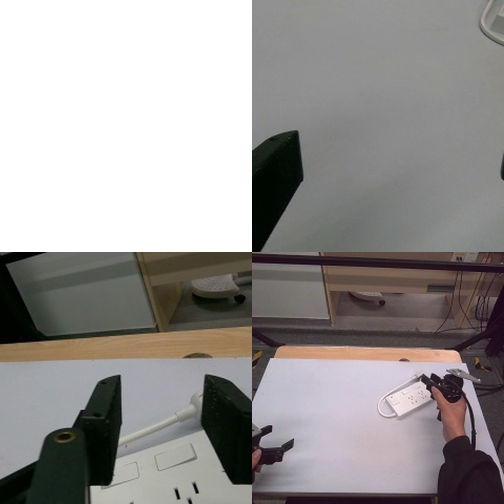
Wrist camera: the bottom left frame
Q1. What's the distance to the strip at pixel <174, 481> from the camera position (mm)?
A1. 166 mm

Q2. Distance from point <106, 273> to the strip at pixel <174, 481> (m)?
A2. 1.361 m

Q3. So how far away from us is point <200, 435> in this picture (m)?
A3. 0.186 m

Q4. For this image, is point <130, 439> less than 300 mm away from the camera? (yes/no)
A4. yes

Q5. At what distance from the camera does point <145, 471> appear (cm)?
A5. 17.9 cm

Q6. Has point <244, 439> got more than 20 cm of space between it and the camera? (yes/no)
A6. no

